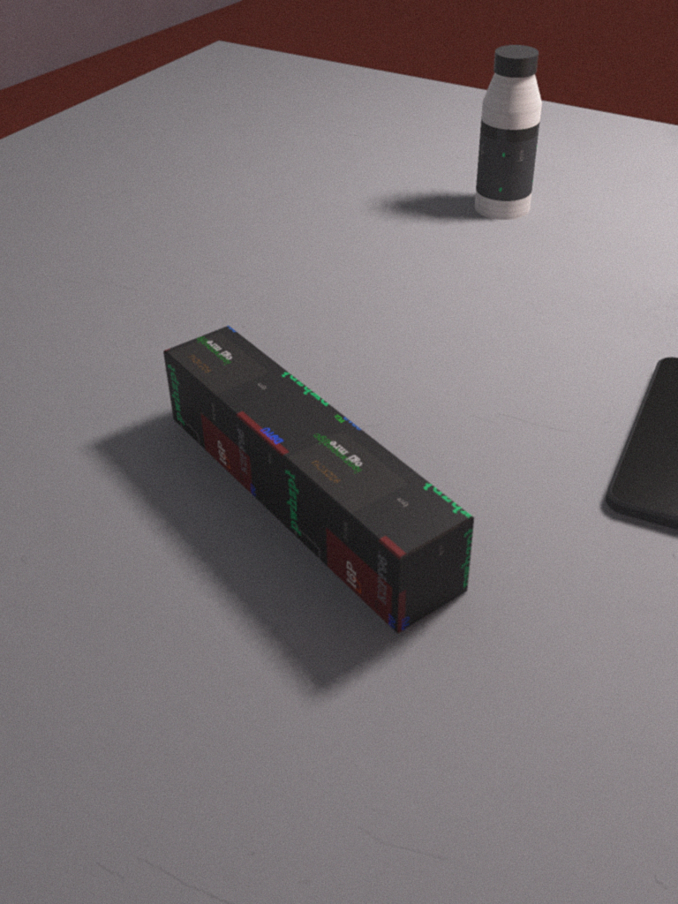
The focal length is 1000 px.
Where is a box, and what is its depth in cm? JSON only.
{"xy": [322, 477], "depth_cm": 45.0}
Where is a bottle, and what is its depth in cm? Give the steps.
Pixel: (508, 135)
Opposite edges: (499, 219), (518, 45)
Span in pixels = √((518 - 499)² + (219 - 45)²) = 175 px
Real span ≈ 12.1 cm
Depth = focal length · real span / span in pixels = 1000 · 12.1 / 175 = 69.1 cm
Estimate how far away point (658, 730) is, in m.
0.40
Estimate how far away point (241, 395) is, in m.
0.50
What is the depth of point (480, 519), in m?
0.50
